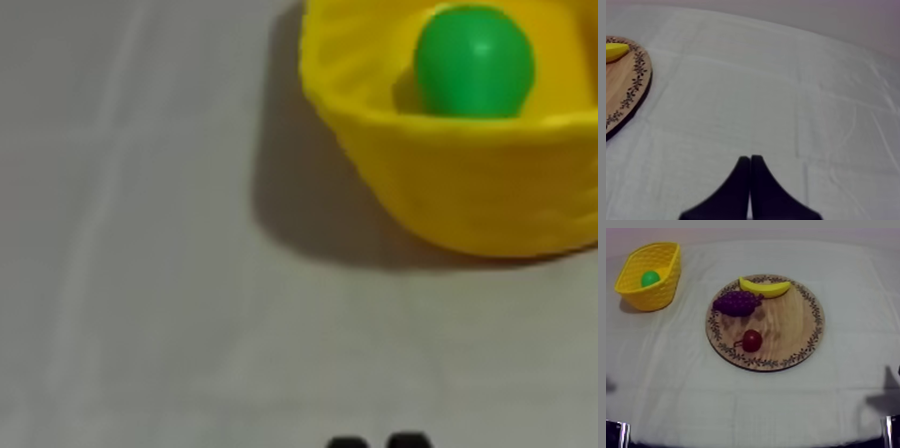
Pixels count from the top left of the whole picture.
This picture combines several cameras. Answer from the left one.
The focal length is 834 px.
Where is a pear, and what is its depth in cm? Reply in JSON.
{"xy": [476, 59], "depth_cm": 40.7}
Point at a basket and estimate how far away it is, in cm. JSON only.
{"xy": [526, 178], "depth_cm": 33.9}
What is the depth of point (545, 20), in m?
0.505
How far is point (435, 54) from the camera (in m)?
0.414
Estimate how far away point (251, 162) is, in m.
0.477
